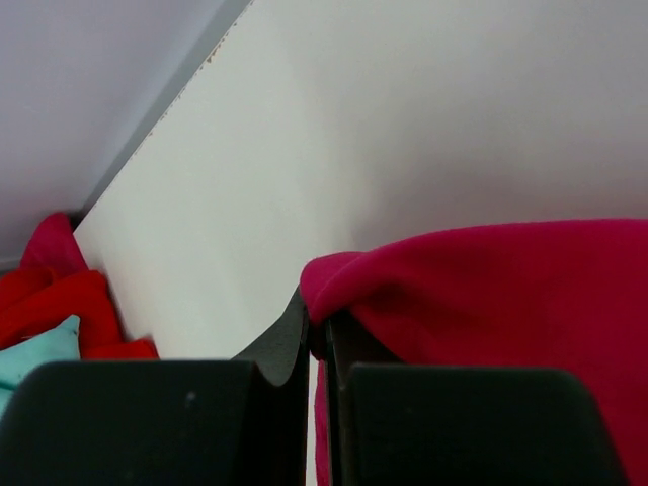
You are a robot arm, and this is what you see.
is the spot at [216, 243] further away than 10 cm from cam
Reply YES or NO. YES
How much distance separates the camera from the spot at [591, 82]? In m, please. 0.112 m
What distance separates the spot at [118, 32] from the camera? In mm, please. 205 mm
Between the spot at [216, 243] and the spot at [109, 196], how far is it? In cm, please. 13.1 cm
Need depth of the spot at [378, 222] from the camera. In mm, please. 162 mm
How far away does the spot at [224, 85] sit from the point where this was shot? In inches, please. 8.1 in
